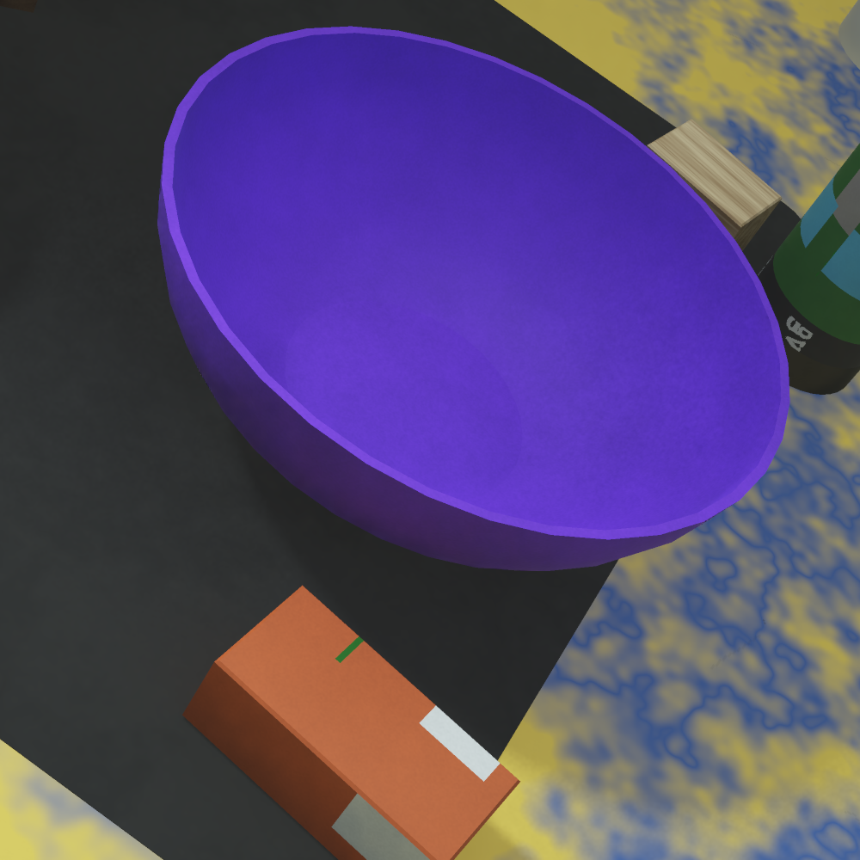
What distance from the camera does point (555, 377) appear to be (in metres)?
0.599

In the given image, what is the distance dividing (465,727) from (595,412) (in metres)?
0.130

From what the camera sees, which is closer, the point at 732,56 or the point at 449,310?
the point at 449,310

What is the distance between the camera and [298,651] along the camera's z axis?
0.462 metres

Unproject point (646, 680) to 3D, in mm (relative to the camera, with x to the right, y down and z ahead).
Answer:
(64, 74, 543)

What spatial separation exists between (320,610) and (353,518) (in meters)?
0.028

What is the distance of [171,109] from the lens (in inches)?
24.39

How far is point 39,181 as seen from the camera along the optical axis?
57.1cm

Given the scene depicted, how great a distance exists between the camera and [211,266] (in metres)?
0.547

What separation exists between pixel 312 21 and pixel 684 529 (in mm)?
287

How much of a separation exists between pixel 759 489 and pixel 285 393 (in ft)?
0.723

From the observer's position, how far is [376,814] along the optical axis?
1.452 feet

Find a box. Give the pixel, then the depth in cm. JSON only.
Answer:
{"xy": [346, 740], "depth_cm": 45.0}

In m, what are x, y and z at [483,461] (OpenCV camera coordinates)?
(0.017, 0.010, 0.567)

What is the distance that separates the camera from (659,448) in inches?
22.44

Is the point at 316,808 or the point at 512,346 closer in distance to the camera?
the point at 316,808

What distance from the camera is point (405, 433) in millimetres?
561

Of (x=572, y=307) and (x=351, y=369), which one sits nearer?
(x=351, y=369)
